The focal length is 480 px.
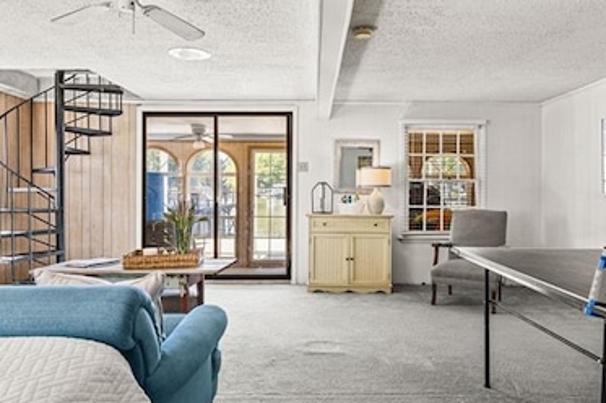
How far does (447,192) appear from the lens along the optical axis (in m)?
5.85

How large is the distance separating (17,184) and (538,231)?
242 inches

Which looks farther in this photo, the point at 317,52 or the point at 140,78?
the point at 140,78

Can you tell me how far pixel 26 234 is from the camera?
4808mm

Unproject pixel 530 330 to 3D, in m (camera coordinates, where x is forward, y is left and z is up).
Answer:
(3.74, -1.78, -1.01)

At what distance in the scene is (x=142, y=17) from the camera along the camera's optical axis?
2.99 meters

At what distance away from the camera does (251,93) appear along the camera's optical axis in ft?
17.8

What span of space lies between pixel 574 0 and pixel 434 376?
228 centimetres

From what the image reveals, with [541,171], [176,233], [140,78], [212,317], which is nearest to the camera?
[212,317]

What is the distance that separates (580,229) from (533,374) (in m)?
2.60

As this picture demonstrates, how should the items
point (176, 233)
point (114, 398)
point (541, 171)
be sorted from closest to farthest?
point (114, 398)
point (176, 233)
point (541, 171)

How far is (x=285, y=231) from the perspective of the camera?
21.3 ft

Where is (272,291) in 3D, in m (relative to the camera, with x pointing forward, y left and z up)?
(5.42, 0.34, -1.01)

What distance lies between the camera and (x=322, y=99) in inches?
185

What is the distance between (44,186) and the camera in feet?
19.1

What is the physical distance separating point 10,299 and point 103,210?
471 cm

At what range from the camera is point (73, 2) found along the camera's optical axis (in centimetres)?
274

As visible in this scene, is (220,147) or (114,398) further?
(220,147)

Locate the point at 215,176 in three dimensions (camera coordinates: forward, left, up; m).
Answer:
(6.11, 1.11, 0.32)

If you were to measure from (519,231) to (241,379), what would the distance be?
4169mm

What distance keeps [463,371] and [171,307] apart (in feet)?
8.50

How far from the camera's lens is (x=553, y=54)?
11.9ft

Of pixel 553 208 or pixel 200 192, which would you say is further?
pixel 200 192
